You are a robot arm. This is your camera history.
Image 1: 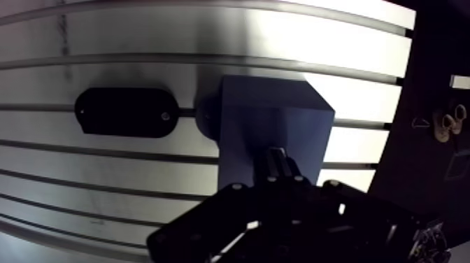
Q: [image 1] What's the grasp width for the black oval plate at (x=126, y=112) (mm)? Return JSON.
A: {"estimate_mm": 45}
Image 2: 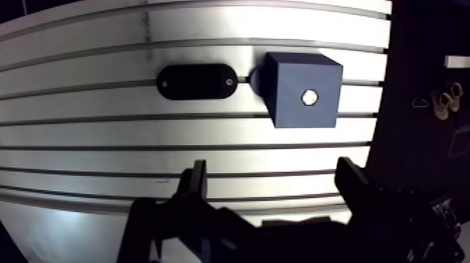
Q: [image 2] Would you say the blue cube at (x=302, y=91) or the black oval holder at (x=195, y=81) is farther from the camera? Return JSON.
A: {"estimate": "black oval holder"}
